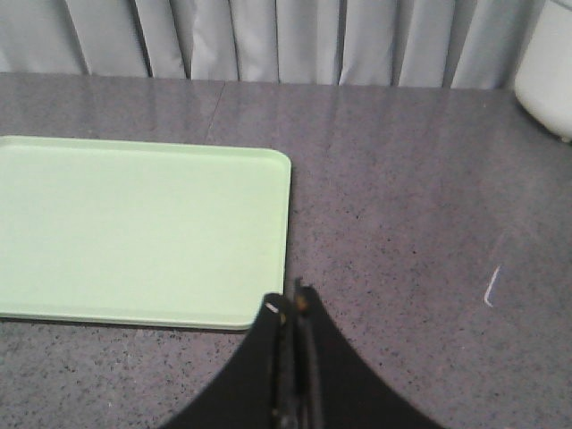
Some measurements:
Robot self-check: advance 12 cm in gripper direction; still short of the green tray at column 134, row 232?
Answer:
Yes
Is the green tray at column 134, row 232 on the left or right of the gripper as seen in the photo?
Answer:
Left!
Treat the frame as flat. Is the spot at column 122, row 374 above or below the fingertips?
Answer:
Below
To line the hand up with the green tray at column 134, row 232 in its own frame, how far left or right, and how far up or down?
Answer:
Left: 14.8 cm; down: 10.4 cm
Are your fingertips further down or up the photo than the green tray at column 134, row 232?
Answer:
Down
